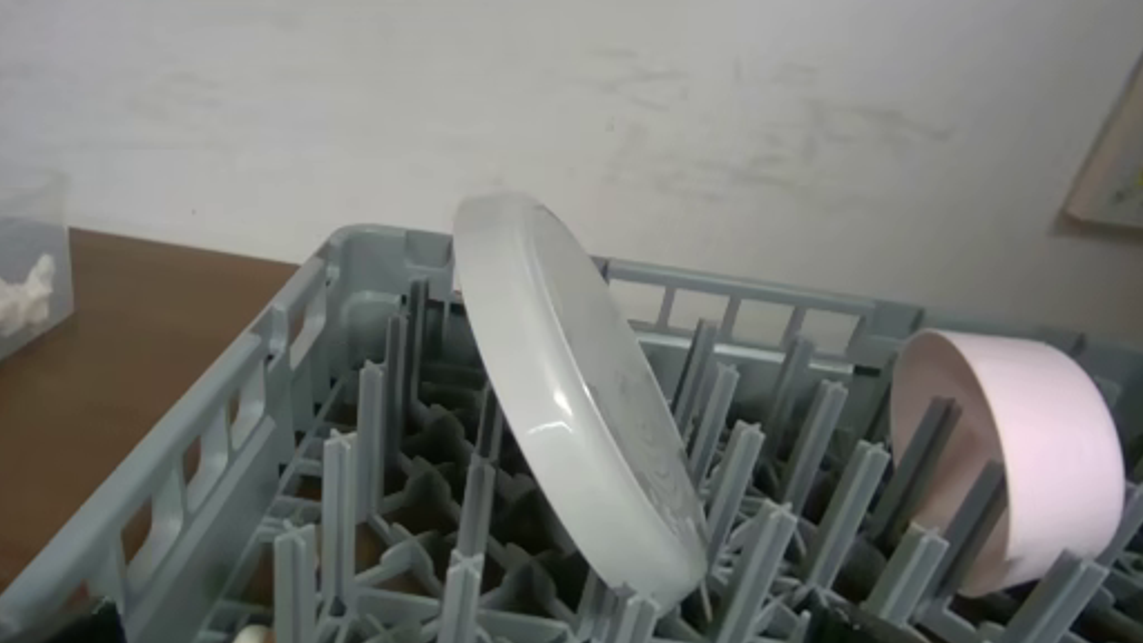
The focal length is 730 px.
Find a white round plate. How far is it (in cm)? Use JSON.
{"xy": [577, 396], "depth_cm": 22.4}
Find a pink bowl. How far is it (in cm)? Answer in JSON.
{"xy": [1021, 452], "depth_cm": 27.6}
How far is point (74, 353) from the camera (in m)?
0.481
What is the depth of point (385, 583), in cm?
32.1
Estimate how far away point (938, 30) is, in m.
0.503
